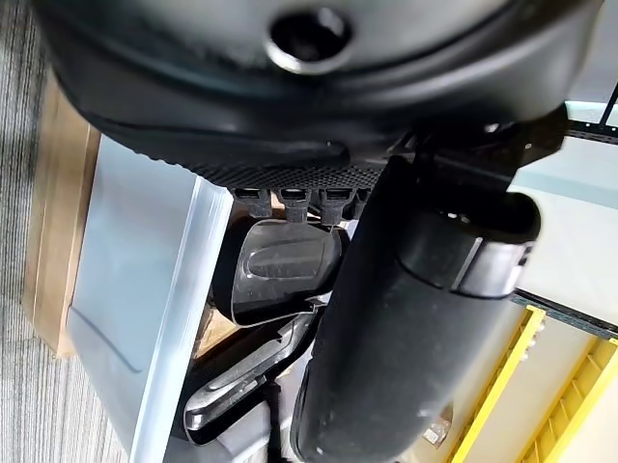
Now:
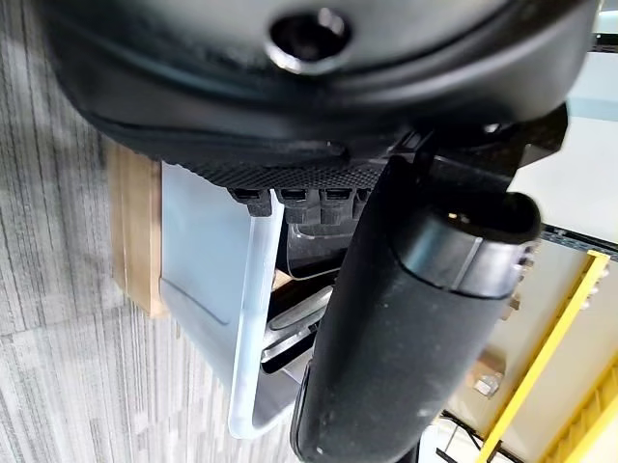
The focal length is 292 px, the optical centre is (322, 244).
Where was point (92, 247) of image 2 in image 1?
[2, 267]
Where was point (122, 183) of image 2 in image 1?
[49, 198]
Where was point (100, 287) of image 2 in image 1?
[5, 315]
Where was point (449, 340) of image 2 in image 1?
on the gripper
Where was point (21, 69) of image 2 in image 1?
out of view
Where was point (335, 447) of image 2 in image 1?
on the gripper
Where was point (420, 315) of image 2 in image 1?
on the gripper
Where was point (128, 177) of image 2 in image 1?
[58, 191]
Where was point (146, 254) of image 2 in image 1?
[63, 281]
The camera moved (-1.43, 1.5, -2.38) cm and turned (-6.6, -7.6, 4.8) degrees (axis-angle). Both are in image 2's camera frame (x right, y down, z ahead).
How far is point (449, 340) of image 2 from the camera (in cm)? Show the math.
Match in image 1: it moves with the camera, so can't triangulate
Depth ≈ 6.3 cm
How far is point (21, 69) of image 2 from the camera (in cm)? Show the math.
Match in image 1: out of view, so can't triangulate
Depth ≈ 40.1 cm
